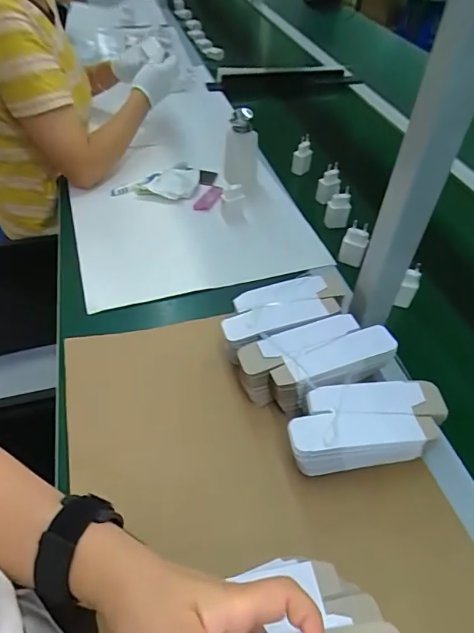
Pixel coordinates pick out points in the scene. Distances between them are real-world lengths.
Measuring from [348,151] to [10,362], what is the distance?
131.9 cm

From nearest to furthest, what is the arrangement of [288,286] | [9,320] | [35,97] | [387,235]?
[387,235]
[288,286]
[35,97]
[9,320]

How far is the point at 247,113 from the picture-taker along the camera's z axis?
2.699 ft

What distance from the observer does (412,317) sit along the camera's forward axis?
69.8 centimetres

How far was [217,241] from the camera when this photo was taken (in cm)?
86.0

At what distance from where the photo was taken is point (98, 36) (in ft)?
4.628

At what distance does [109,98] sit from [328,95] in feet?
2.394

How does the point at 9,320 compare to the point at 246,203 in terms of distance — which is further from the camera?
the point at 9,320

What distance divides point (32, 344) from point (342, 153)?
4.063 feet

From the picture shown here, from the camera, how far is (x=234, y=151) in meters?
0.875

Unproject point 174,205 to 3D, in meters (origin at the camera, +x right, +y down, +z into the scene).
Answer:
(-0.123, -0.216, 0.848)

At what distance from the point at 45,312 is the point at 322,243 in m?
0.657

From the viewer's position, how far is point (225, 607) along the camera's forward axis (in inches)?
9.09

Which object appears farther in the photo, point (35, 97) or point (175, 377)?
point (35, 97)

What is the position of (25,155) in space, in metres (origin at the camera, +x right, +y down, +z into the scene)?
(-0.410, -0.313, 0.841)

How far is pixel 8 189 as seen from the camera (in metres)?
0.889

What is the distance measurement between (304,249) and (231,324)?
14.13 inches

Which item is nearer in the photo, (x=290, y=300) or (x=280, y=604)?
(x=280, y=604)

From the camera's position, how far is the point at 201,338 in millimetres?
607

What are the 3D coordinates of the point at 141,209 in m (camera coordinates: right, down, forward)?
(-0.188, -0.212, 0.856)

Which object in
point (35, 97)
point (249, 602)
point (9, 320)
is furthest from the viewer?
point (9, 320)

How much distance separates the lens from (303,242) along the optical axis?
85.3cm

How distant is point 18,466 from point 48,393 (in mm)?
385
